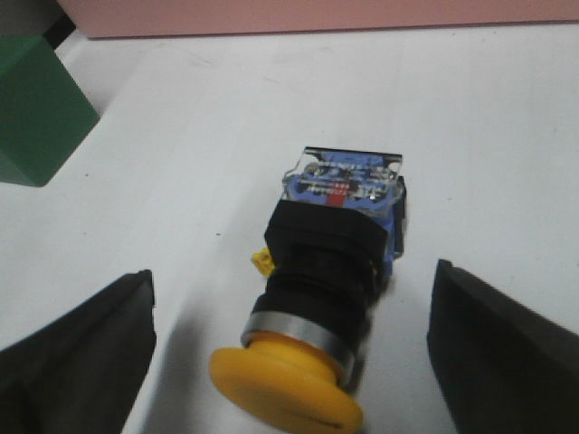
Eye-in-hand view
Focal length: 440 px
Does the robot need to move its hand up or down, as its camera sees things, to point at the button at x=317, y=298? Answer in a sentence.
To point right at the button at x=317, y=298, the image-frame shift for the gripper is up.
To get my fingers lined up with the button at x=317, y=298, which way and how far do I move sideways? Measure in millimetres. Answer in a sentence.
Measured left/right from the fingertips, the button at x=317, y=298 sits 7 mm to the right.
